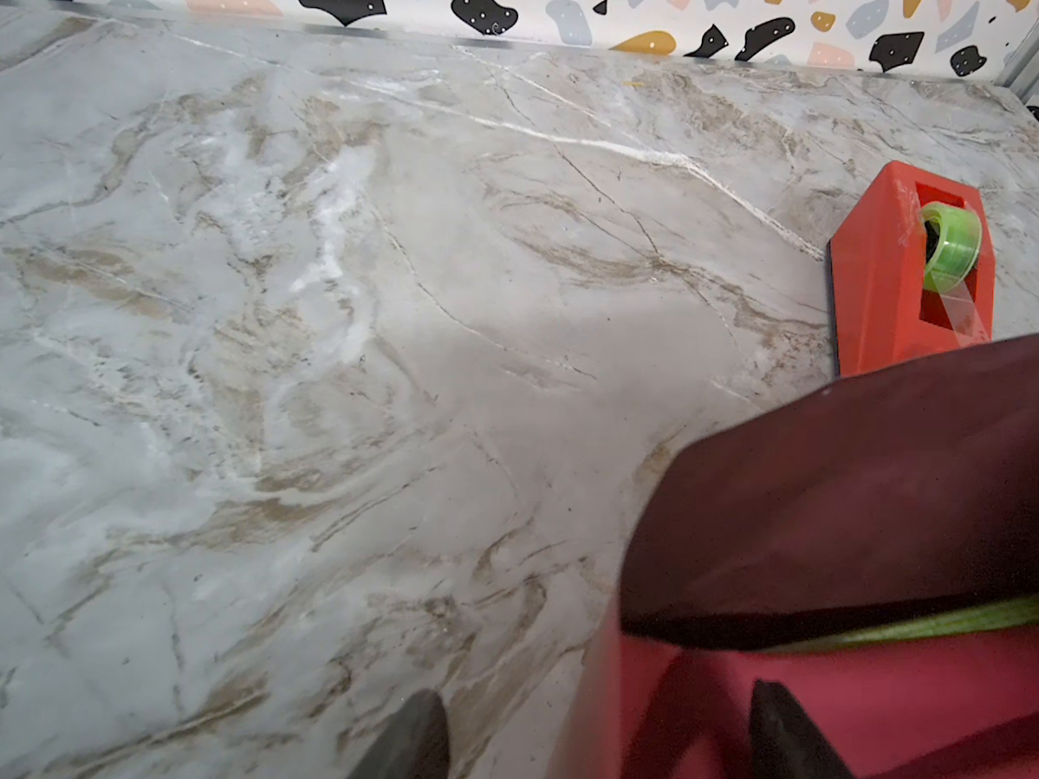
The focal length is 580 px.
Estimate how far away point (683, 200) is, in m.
0.38
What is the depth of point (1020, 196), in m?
0.48
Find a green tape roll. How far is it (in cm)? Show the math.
Pixel: (951, 259)
Endpoints: (950, 205), (954, 287)
Apparent size = √((954 − 950)² + (287 − 205)²) = 82 px
Real size ≈ 3.9 cm
Distance = focal length × real size / apparent size = 580 × 3.9 / 82 = 27.6 cm
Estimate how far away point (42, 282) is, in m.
0.25
